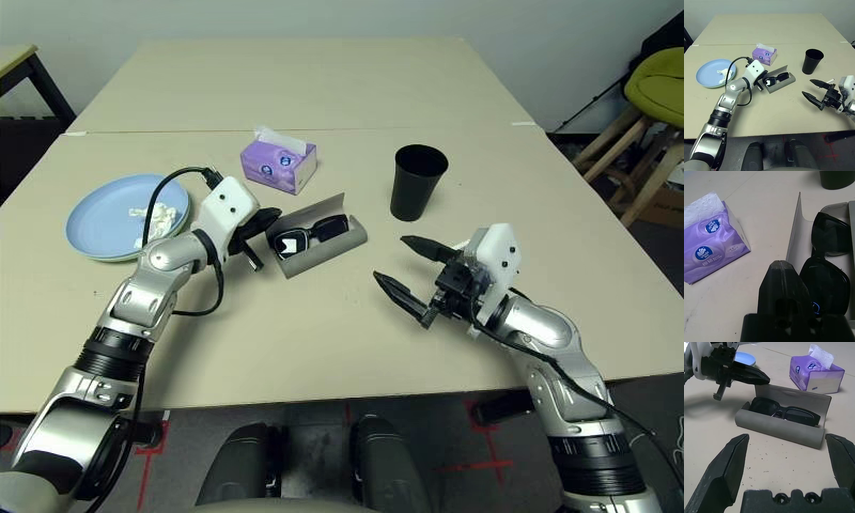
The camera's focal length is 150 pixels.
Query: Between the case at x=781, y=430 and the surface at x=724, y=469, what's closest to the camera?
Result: the surface at x=724, y=469
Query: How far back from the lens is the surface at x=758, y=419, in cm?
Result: approx. 25.3 cm
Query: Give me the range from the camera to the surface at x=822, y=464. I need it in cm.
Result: approx. 21.0 cm
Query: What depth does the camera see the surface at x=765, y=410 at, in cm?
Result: approx. 28.2 cm
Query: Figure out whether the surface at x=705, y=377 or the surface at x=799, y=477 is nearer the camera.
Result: the surface at x=799, y=477
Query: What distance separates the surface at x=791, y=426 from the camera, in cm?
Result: approx. 23.6 cm
